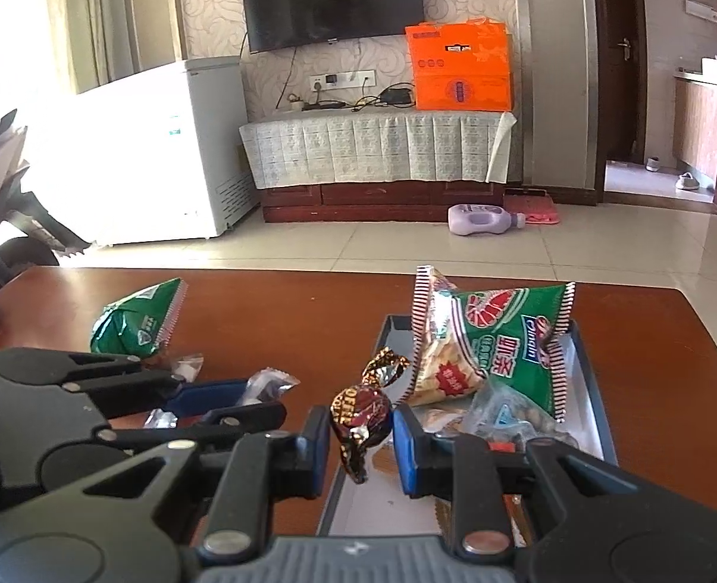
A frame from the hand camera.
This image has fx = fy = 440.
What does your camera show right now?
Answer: A gripper's blue-tipped jaws are around a shiny wrapped candy above a brown table with a tray of snacks, with a living room behind it.
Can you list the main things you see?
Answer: Wrapped candy, snack packets, tray, table, white chest, TV, orange bag, purple bottle
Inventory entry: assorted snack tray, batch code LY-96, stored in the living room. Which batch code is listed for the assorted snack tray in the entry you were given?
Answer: The listed batch code is LY-96.
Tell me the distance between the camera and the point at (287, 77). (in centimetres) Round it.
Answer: 219 cm
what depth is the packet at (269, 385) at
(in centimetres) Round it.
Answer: 24 cm
